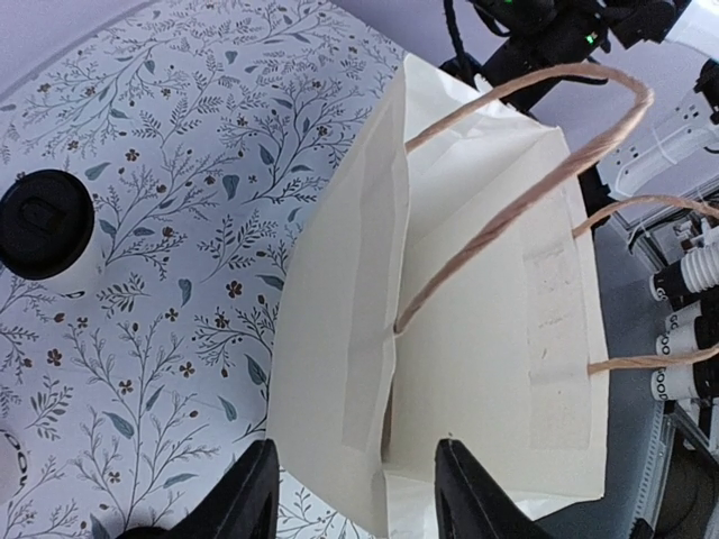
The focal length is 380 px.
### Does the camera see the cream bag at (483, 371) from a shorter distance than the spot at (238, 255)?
Yes.

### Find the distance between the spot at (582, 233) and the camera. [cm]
Approx. 18.8 cm.

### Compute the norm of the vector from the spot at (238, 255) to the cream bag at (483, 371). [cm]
Approx. 26.7 cm.

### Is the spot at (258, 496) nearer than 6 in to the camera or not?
Yes.

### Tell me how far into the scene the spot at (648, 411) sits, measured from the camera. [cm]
Approx. 55.0 cm.

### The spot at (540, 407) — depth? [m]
Approx. 0.180 m.

